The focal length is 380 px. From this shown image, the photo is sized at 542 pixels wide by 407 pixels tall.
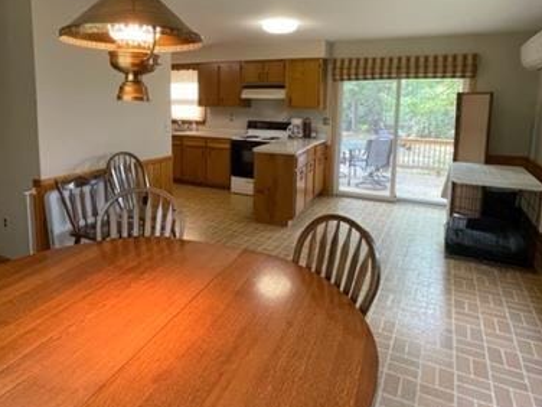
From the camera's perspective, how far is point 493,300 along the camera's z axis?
3.14m

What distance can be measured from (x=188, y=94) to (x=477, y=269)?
5.19 m

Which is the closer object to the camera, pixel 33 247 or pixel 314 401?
pixel 314 401

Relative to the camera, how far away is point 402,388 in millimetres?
2208

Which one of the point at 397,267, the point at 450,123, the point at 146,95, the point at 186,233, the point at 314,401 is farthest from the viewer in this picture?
the point at 450,123

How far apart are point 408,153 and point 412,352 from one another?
4014 millimetres

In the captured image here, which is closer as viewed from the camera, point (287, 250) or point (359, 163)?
point (287, 250)

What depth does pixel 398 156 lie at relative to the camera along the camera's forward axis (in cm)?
566

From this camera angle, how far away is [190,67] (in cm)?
634

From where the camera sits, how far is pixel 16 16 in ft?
8.61

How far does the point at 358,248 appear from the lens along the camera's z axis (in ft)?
5.44

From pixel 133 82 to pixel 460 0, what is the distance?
10.4 feet

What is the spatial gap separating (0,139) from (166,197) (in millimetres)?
1854

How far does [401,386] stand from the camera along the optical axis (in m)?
2.23

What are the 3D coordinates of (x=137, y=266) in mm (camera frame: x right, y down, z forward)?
(-603, 271, 1730)

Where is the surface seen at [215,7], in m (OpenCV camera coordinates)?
(-0.54, -1.88, 3.42)

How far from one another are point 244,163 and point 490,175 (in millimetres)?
3239

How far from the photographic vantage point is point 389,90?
17.7ft

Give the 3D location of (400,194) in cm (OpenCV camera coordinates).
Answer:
(190, -18, 588)

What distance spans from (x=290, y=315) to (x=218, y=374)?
0.37 metres

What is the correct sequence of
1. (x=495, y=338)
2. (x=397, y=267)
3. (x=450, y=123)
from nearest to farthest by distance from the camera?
(x=495, y=338) < (x=397, y=267) < (x=450, y=123)

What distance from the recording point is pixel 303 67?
17.8 feet

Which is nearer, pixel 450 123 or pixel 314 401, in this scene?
pixel 314 401
